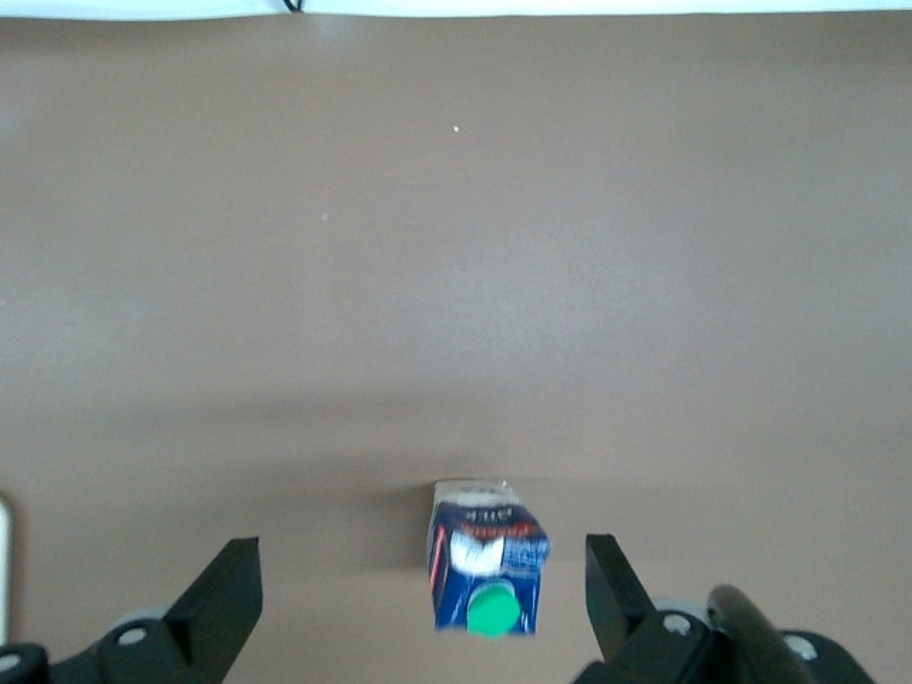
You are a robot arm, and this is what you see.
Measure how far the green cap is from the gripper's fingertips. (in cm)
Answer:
22.0 cm
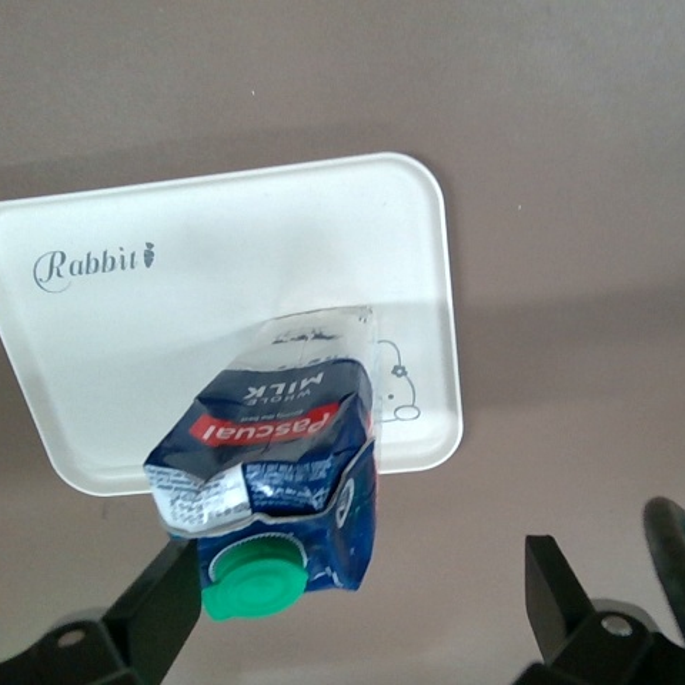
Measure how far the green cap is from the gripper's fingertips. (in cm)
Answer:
4.0 cm
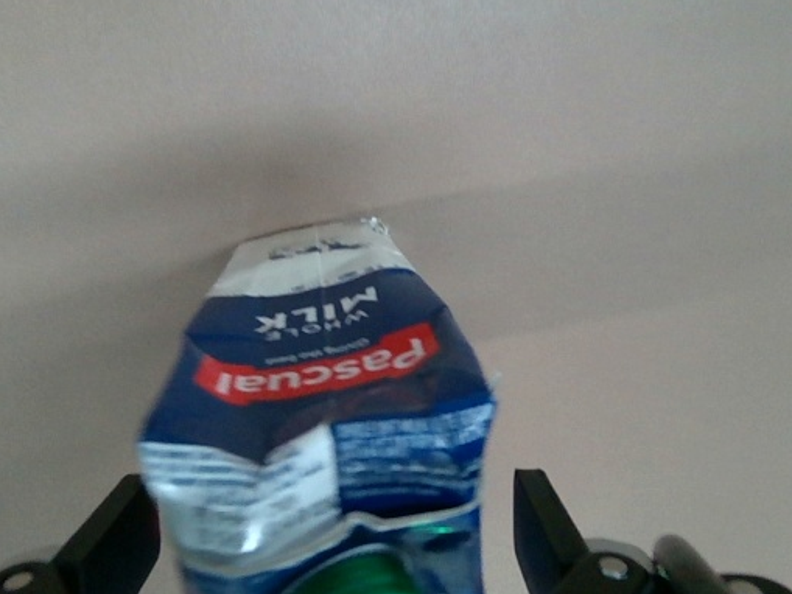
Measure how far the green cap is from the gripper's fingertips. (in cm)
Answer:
5.0 cm
